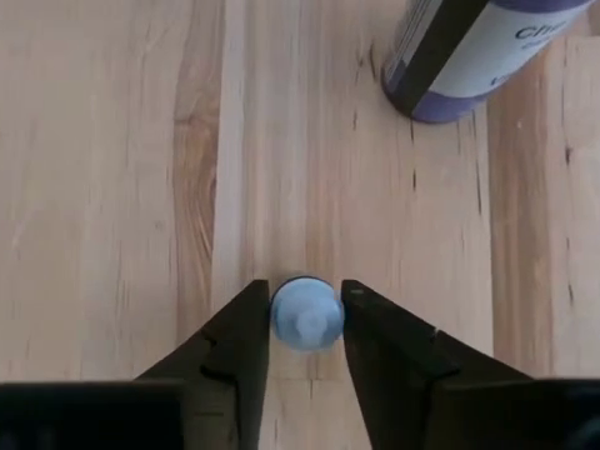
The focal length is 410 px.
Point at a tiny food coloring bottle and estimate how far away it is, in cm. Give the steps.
Position in the image: (306, 311)
Opposite edges: (307, 276), (307, 350)
Apparent size = 350 - 276 = 74 px
Actual size ~ 1.7 cm
Distance = focal length * actual size / apparent size = 410 * 1.7 / 74 = 9.4 cm
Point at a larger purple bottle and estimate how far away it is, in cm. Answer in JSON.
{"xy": [478, 56], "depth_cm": 9.1}
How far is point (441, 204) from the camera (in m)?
0.128
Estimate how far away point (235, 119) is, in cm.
13.4
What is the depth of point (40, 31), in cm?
14.1
